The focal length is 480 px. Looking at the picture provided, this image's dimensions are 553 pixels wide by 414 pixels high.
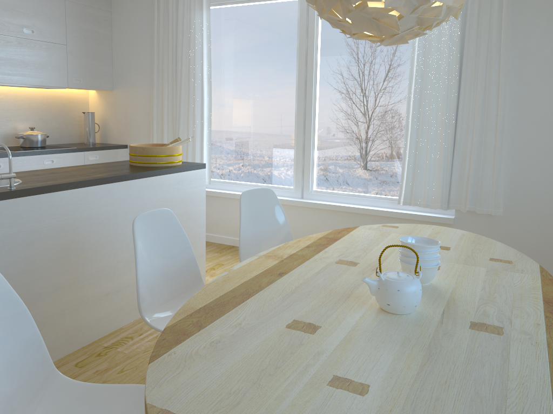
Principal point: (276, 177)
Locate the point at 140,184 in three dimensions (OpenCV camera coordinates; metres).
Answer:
(-0.86, 0.05, 3.02)

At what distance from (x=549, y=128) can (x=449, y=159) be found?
713 mm

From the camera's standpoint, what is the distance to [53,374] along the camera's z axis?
1495 mm

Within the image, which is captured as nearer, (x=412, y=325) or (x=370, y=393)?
(x=370, y=393)

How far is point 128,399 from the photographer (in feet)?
4.78

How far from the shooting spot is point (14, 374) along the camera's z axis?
4.44ft

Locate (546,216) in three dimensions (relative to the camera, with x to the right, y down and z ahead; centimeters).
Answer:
(199, 30, 353)

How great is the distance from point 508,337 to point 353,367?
503 mm

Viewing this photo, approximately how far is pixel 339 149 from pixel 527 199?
1551mm

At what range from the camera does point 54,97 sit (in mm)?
5140

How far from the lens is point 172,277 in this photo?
85.3 inches

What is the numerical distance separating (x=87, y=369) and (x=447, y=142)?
2.89m

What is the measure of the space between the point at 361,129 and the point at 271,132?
0.89 meters

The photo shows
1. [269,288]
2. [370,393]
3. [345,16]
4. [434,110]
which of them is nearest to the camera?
[370,393]

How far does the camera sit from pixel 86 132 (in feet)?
17.4

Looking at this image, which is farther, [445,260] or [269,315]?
[445,260]

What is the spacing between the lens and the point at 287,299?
62.4 inches

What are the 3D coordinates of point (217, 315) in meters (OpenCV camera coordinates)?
(-0.18, 0.42, 1.45)

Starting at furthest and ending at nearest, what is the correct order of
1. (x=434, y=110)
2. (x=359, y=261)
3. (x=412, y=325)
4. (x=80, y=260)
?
(x=434, y=110) > (x=80, y=260) > (x=359, y=261) > (x=412, y=325)

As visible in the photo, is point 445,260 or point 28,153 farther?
point 28,153

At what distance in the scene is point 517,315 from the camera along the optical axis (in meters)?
1.50

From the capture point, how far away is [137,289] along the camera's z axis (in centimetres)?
194

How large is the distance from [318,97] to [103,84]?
2.45 m
